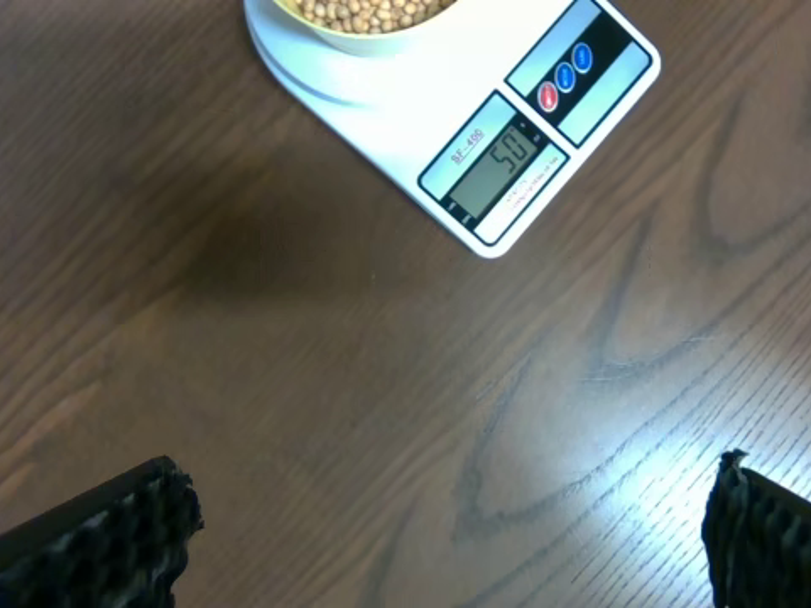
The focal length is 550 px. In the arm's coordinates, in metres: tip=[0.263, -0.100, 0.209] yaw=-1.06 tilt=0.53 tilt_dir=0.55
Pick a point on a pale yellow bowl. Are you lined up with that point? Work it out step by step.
Pale yellow bowl: pixel (369, 44)
Going straight down, the gripper lands at: (459, 392)
Offset right in the picture ≈ -0.043 m
Offset up in the picture ≈ 0.163 m
Picture right, in the arm's axes = (cos(yaw), sin(yaw)) = (cos(-1.06), sin(-1.06)) = (0.489, -0.872)
Picture up, in the arm's axes = (-sin(yaw), cos(yaw)) = (0.872, 0.489)
Move = offset right × picture right + offset up × picture up = -0.043 × (0.489, -0.872) + 0.163 × (0.872, 0.489) = (0.121, 0.117) m
Target = tip + move = (0.263, -0.100) + (0.121, 0.117) = (0.384, 0.017) m
Distance to move = √(0.121² + 0.117²) = 0.168 m
Lined up (within 0.02 m)? 0.168 ≥ 0.02, so no
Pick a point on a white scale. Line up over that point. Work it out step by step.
White scale: pixel (477, 115)
Going straight down, the gripper lands at: (459, 392)
Offset right in the picture ≈ 0.008 m
Offset up in the picture ≈ 0.150 m
Picture right, in the arm's axes = (cos(yaw), sin(yaw)) = (cos(-1.06), sin(-1.06)) = (0.489, -0.872)
Picture up, in the arm's axes = (-sin(yaw), cos(yaw)) = (0.872, 0.489)
Move = offset right × picture right + offset up × picture up = 0.008 × (0.489, -0.872) + 0.150 × (0.872, 0.489) = (0.135, 0.066) m
Target = tip + move = (0.263, -0.100) + (0.135, 0.066) = (0.398, -0.034) m
Distance to move = √(0.135² + 0.066²) = 0.150 m
Lined up already (within 0.02 m)? 0.150 ≥ 0.02, so no
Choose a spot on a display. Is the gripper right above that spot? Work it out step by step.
Display: pixel (507, 157)
Going straight down, the gripper lands at: (459, 392)
Offset right in the picture ≈ 0.025 m
Offset up in the picture ≈ 0.128 m
Picture right, in the arm's axes = (cos(yaw), sin(yaw)) = (cos(-1.06), sin(-1.06)) = (0.489, -0.872)
Picture up, in the arm's axes = (-sin(yaw), cos(yaw)) = (0.872, 0.489)
Move = offset right × picture right + offset up × picture up = 0.025 × (0.489, -0.872) + 0.128 × (0.872, 0.489) = (0.124, 0.041) m
Target = tip + move = (0.263, -0.100) + (0.124, 0.041) = (0.387, -0.059) m
Distance to move = √(0.124² + 0.041²) = 0.131 m
Lined up (within 0.02 m)? 0.131 ≥ 0.02, so no
